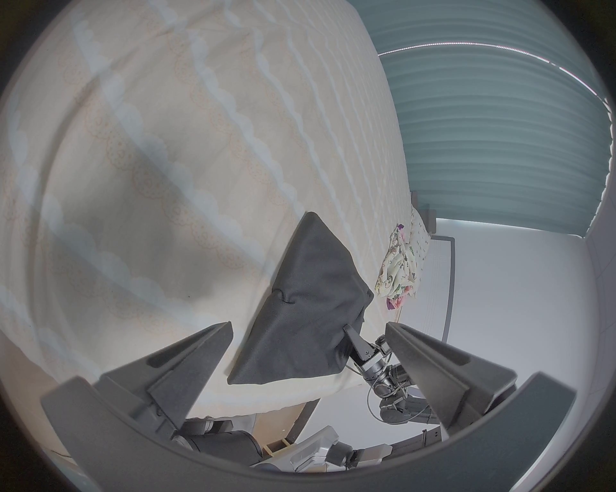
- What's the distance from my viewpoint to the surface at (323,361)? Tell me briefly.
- Maybe 249 millimetres.
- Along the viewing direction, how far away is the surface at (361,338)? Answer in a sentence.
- I'd estimate 281 millimetres.
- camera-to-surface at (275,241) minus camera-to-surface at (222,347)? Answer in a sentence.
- It's 97 millimetres farther away.
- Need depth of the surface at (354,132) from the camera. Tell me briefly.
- Around 299 millimetres.
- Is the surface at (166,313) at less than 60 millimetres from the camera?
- No.
